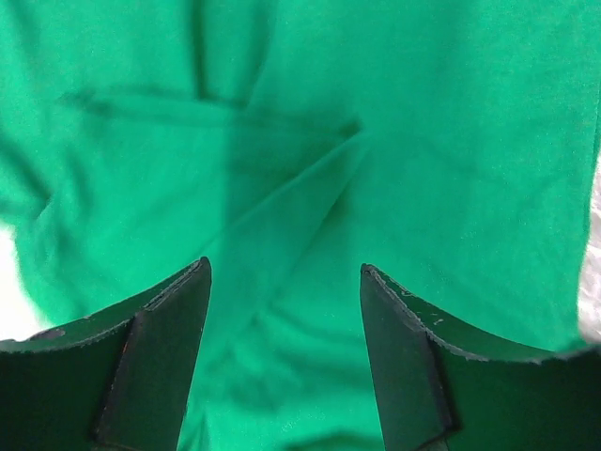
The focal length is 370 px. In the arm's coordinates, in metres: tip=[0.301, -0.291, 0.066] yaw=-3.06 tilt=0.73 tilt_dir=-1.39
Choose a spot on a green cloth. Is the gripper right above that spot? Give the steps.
Green cloth: pixel (295, 143)
Where the gripper would land: (297, 246)
Offset right in the image ~ -0.002 m
Offset up in the image ~ 0.054 m
Image right, in the arm's axes = (cos(yaw), sin(yaw)) = (cos(-3.06), sin(-3.06)) = (-0.997, -0.082)
Image up, in the arm's axes = (-sin(yaw), cos(yaw)) = (0.082, -0.997)
Move = offset right * image right + offset up * image up = -0.002 * (-0.997, -0.082) + 0.054 * (0.082, -0.997) = (0.006, -0.054) m
Target = tip + move = (0.301, -0.291) + (0.006, -0.054) = (0.307, -0.345) m
Distance to move = sqrt(0.006**2 + (-0.054)**2) = 0.054 m
Lined up (within 0.02 m)? 0.054 >= 0.02, so no
